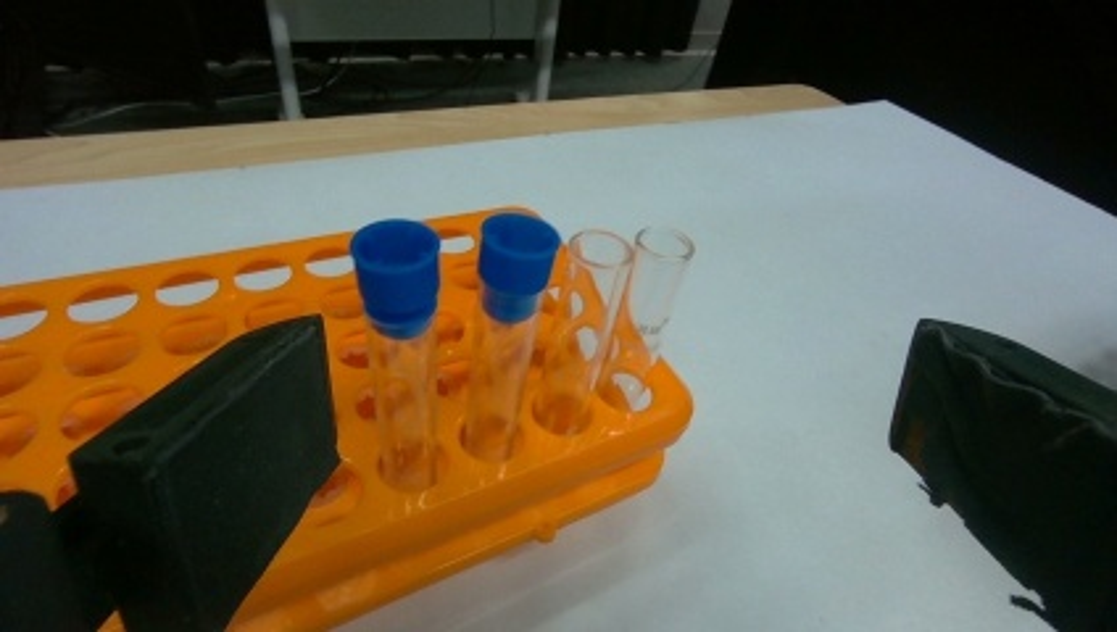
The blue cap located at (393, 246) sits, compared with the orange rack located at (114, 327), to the right in the photo.
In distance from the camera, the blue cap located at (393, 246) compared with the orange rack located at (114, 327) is closer.
